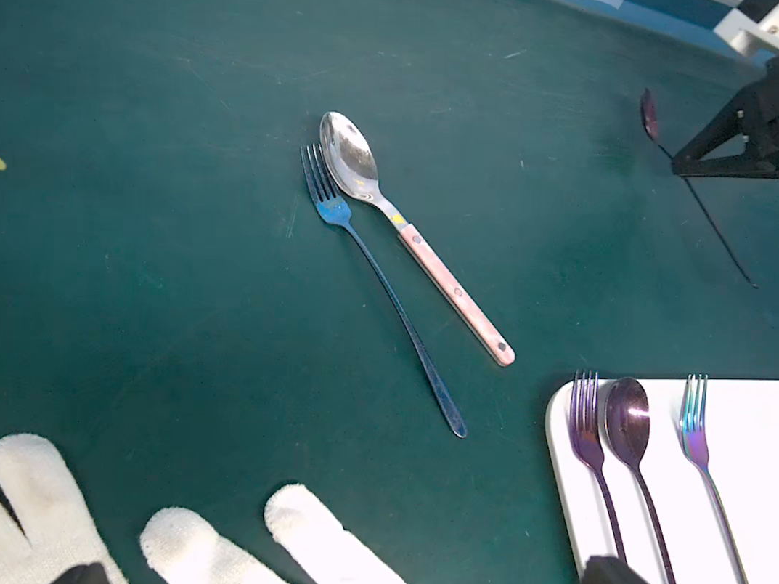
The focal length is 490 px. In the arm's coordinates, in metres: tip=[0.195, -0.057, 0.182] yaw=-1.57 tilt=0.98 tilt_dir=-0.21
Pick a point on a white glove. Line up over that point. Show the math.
White glove: at (186, 572)
Where the gripper would land: (246, 554)
Error right in the picture ≈ -0.027 m
Error up in the picture ≈ -0.007 m
Picture right, in the arm's axes = (cos(yaw), sin(yaw)) = (cos(-1.57), sin(-1.57)) = (0.001, -1.000)
Picture up, in the arm's axes = (-sin(yaw), cos(yaw)) = (1.000, 0.001)
Move = error right × picture right + error up × picture up = -0.027 × (0.001, -1.000) + (-0.007) × (1.000, 0.001) = (-0.007, 0.027) m
New position = tip + move = (0.195, -0.057) + (-0.007, 0.027) = (0.188, -0.030) m
Length of the move = √((-0.007)² + 0.027²) = 0.028 m
Lined up before the move (within 0.02 m)? 0.028 ≥ 0.02, so no
